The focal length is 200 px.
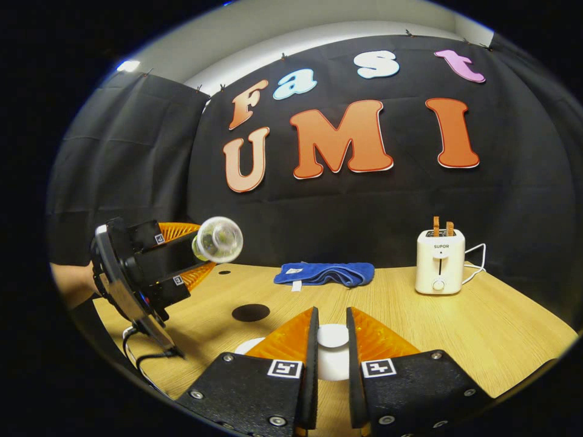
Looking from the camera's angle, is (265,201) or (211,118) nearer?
(265,201)

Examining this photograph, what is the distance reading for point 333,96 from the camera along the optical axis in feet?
1.833

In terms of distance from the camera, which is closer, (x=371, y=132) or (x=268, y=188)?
(x=371, y=132)

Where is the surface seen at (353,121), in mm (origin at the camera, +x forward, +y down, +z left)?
(535, -362, -184)

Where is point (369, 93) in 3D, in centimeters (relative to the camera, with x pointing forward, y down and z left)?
(48.9, -48.8, -23.5)

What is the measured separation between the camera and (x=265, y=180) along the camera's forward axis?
72.7 cm

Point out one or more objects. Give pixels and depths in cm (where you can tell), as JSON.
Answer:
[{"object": "white lid", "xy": [333, 335], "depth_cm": 10.5}, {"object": "cream toaster", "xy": [439, 268], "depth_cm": 30.0}, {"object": "cable", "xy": [143, 357]}, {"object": "folded blue cloth", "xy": [324, 273], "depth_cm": 54.9}, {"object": "teacup", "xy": [248, 346]}, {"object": "dark round coaster", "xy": [250, 312], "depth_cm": 41.9}]

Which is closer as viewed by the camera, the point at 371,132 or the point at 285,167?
the point at 371,132

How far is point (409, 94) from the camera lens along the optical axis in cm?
41.5

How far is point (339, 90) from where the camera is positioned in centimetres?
54.5

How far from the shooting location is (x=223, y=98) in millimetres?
881

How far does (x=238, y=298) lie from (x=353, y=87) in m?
0.875

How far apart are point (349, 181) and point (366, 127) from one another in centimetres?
21.1

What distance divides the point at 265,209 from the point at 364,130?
0.479m

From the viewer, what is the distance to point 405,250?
20.34 inches

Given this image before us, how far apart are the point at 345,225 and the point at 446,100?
59.6cm

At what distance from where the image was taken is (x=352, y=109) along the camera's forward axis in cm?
52.9

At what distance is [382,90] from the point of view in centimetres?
46.1
